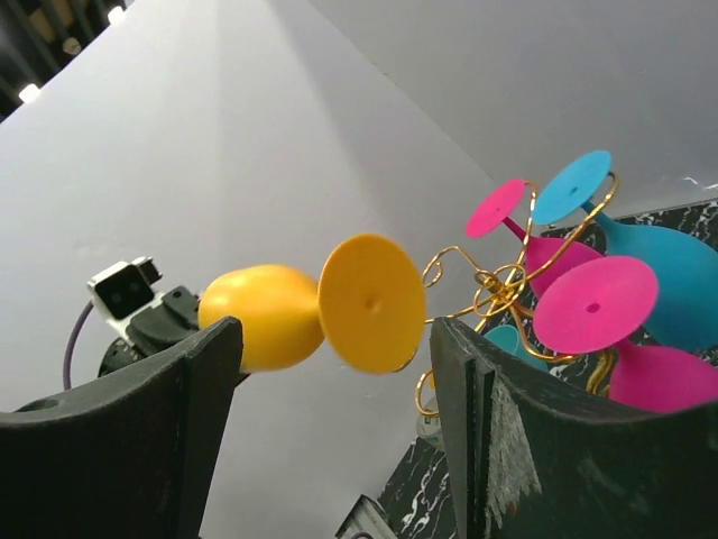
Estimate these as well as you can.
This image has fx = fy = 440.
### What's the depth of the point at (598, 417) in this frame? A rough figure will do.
61 mm.

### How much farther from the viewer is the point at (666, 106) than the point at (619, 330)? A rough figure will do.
407 mm.

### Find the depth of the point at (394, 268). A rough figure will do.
246 mm.

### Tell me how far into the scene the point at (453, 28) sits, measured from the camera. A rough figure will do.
762 mm.

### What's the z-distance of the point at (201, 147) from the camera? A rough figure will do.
825 mm.

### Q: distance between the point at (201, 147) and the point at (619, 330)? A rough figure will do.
780 mm.

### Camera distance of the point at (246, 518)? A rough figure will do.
832 mm.

